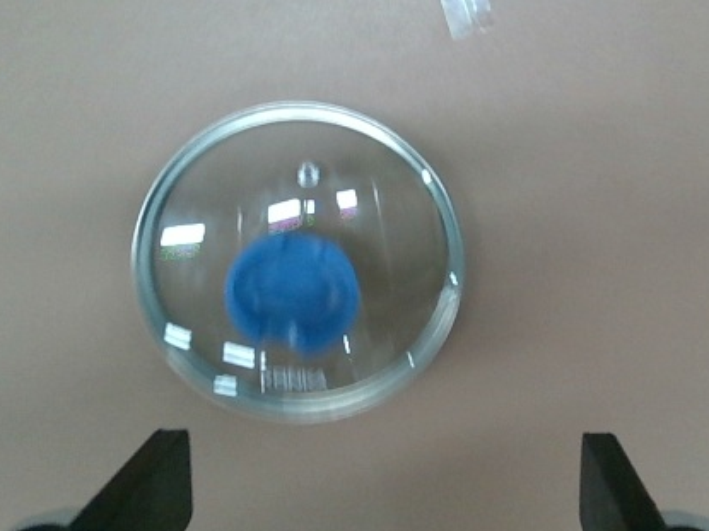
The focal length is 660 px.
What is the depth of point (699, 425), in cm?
40.5
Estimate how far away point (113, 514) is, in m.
0.114
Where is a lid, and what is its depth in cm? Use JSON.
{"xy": [298, 246], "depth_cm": 30.6}
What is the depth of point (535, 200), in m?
0.366
